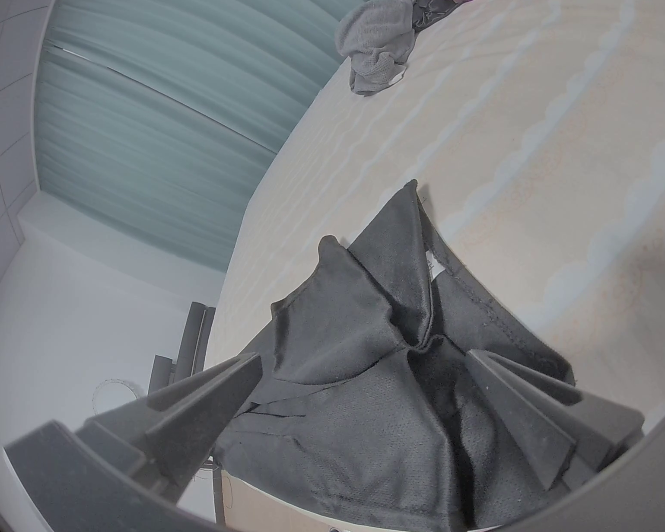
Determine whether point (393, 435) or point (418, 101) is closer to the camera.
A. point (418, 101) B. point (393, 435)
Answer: B
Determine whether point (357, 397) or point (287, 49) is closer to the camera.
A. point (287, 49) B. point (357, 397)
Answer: B
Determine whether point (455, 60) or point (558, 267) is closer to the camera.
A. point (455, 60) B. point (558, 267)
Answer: B
